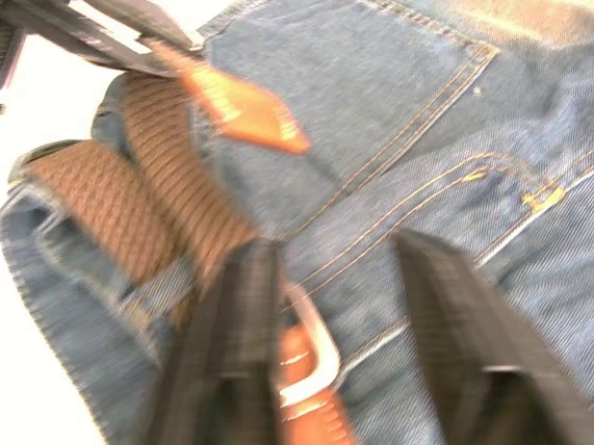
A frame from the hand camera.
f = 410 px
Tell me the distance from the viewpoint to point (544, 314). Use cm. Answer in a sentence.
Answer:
Looking through the camera, point (544, 314) is about 16.0 centimetres away.
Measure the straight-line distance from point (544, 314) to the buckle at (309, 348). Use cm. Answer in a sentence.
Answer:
The vector from point (544, 314) to the buckle at (309, 348) has a length of 9.4 centimetres.
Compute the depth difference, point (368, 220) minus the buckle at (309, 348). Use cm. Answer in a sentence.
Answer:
Along the viewing axis, point (368, 220) lies beyond the buckle at (309, 348) by 3.8 centimetres.
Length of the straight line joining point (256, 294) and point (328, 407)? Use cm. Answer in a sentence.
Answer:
In the real scene, point (256, 294) and point (328, 407) are separated by 8.4 centimetres, point to point.
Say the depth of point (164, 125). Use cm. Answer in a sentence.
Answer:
Relative to the camera, point (164, 125) sits at a depth of 18.2 centimetres.
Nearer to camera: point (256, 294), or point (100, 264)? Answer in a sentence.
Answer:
In this photo, of point (256, 294) and point (100, 264), the one closer to the camera is point (256, 294).
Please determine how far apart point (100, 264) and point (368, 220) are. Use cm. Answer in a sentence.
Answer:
The distance from point (100, 264) to point (368, 220) is 11.9 centimetres.
